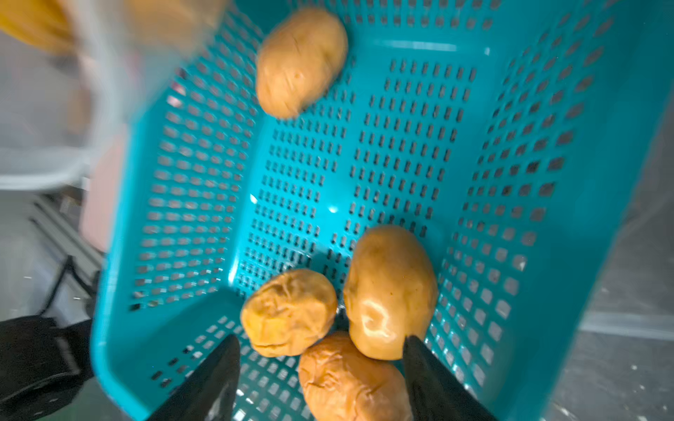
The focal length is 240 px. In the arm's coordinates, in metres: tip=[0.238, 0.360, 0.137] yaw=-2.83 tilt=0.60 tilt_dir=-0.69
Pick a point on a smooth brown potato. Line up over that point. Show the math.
Smooth brown potato: at (289, 312)
Spot straight below the gripper: (362, 293)
Offset right in the picture ~ -0.055 m
Offset up in the picture ~ -0.019 m
Picture right, in the arm's axes = (cos(yaw), sin(yaw)) = (cos(-2.83), sin(-2.83)) = (-0.952, -0.307)
Picture up, in the arm's axes = (-sin(yaw), cos(yaw)) = (0.307, -0.952)
Move = offset right * picture right + offset up * picture up = -0.055 * (-0.952, -0.307) + (-0.019) * (0.307, -0.952) = (0.047, 0.035) m
New position = tip + move = (0.238, 0.360) + (0.047, 0.035) = (0.285, 0.395) m
Distance to move = sqrt(0.047**2 + 0.035**2) = 0.059 m
Lined up before moving (within 0.02 m)? 0.059 >= 0.02, so no
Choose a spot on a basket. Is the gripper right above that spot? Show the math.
Basket: at (478, 130)
Spot straight below the gripper: (362, 293)
Offset right in the picture ~ 0.081 m
Offset up in the picture ~ 0.111 m
Picture right, in the arm's axes = (cos(yaw), sin(yaw)) = (cos(-2.83), sin(-2.83)) = (-0.952, -0.307)
Picture up, in the arm's axes = (-sin(yaw), cos(yaw)) = (0.307, -0.952)
Move = offset right * picture right + offset up * picture up = 0.081 * (-0.952, -0.307) + 0.111 * (0.307, -0.952) = (-0.043, -0.131) m
New position = tip + move = (0.238, 0.360) + (-0.043, -0.131) = (0.195, 0.229) m
Distance to move = sqrt((-0.043)**2 + (-0.131)**2) = 0.138 m
Lined up (within 0.02 m)? 0.138 >= 0.02, so no
